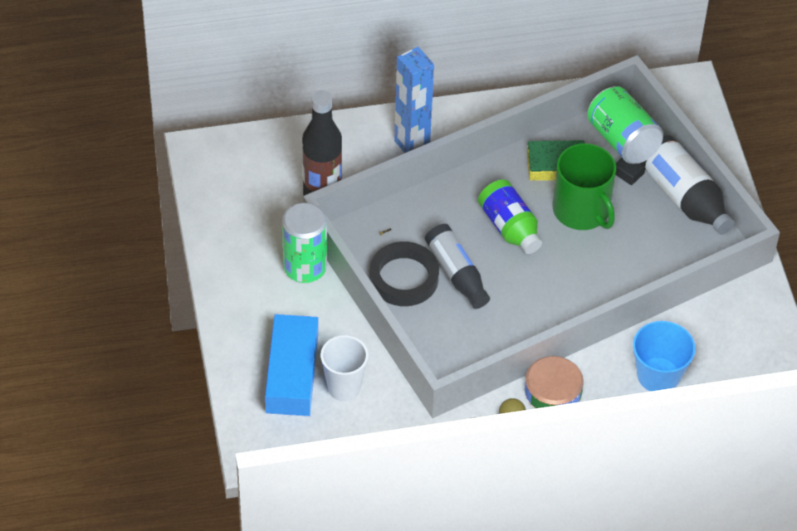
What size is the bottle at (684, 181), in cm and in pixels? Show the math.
Actual size ≈ 17.3 cm
Endpoints: (657, 151), (729, 230)
Size in the image = √((729 - 657)² + (230 - 151)²) = 107 px
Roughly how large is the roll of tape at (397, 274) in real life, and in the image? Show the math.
Actual size ≈ 10.4 cm
Endpoints: (369, 274), (438, 274)
Size in the image = 438 - 369 = 69 px
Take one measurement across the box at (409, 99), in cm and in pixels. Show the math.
Actual size ≈ 5.6 cm
Endpoints: (396, 99), (432, 100)
Size in the image = √((432 - 396)² + (100 - 99)²) = 36 px
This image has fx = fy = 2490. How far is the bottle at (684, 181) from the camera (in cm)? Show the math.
Depth = focal length · actual size / size in the image = 2490 · 17.3 / 107 = 402.6 cm
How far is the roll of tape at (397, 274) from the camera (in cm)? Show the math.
Depth = focal length · actual size / size in the image = 2490 · 10.4 / 69 = 375.3 cm
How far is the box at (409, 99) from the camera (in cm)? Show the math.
Depth = focal length · actual size / size in the image = 2490 · 5.6 / 36 = 387.3 cm
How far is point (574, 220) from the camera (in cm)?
381.6
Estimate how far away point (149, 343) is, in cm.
450.2
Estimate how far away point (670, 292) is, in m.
3.71
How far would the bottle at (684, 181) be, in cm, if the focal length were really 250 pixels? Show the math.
Depth = focal length · actual size / size in the image = 250 · 17.3 / 107 = 40.4 cm
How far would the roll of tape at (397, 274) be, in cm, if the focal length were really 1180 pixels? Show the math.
Depth = focal length · actual size / size in the image = 1180 · 10.4 / 69 = 177.9 cm
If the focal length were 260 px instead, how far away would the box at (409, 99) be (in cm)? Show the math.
Depth = focal length · actual size / size in the image = 260 · 5.6 / 36 = 40.4 cm
